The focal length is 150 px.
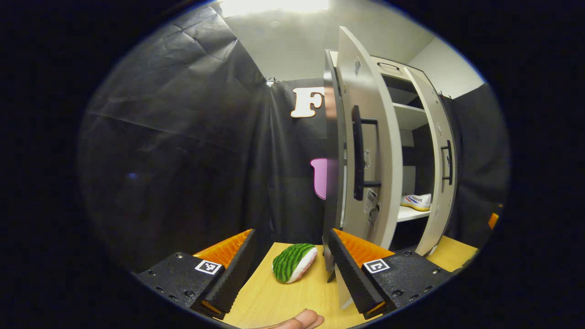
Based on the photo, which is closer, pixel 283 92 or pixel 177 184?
pixel 177 184

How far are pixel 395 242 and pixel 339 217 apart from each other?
40.7 cm

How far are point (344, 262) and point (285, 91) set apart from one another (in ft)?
3.859

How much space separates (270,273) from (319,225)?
0.499m

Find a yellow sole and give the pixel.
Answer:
(418,208)

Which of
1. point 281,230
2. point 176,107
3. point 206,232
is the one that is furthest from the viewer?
point 281,230

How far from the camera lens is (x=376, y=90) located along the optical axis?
0.146 m

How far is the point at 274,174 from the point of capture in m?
0.935

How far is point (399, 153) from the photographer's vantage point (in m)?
0.131

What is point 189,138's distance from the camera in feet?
1.022

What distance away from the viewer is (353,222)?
0.267 meters

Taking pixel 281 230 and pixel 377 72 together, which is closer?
pixel 377 72

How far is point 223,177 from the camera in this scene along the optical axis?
0.486 meters

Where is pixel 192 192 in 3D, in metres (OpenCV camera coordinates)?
(-0.270, 0.079, 0.325)

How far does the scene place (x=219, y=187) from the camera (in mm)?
457

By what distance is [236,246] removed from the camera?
0.103 m

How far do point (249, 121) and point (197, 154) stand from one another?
415mm

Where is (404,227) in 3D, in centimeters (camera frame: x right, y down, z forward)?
(58.9, 36.0, 53.4)
